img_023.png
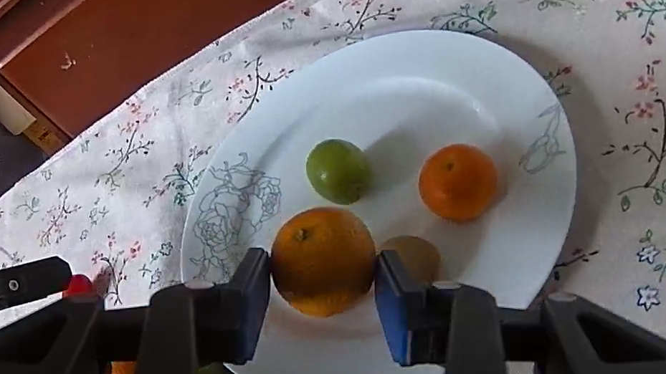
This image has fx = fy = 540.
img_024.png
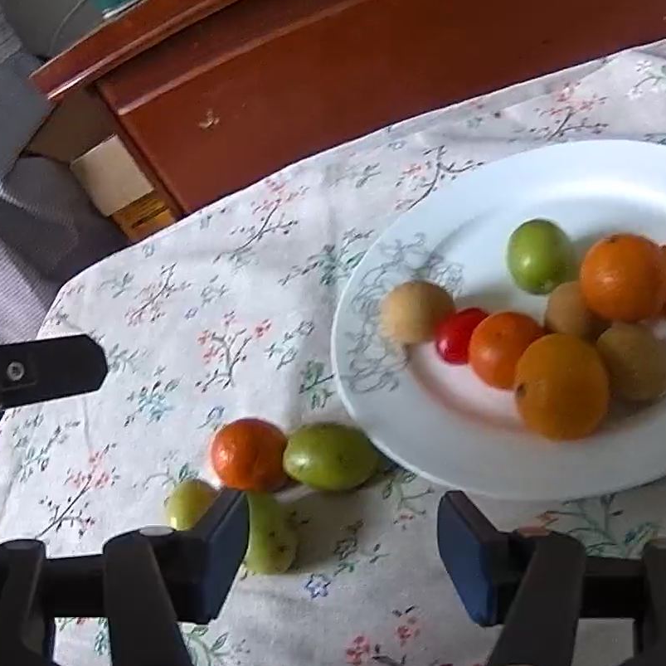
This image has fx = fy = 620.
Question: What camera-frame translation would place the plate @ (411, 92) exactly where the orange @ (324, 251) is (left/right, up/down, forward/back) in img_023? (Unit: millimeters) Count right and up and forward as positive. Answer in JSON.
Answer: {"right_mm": -48, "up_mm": -53, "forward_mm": -146}

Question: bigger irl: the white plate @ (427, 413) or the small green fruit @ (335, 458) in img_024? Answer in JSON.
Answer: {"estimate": "white plate"}

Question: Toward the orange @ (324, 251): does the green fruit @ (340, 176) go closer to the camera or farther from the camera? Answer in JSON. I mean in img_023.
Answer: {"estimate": "closer"}

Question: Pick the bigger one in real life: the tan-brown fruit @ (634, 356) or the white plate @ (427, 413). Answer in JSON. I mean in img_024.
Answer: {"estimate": "white plate"}

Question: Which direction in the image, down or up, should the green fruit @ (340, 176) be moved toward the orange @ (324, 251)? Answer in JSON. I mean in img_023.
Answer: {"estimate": "down"}

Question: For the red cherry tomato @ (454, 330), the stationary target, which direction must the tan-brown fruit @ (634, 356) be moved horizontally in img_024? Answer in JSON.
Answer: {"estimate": "left"}

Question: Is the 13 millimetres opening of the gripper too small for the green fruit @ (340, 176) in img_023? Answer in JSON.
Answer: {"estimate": true}

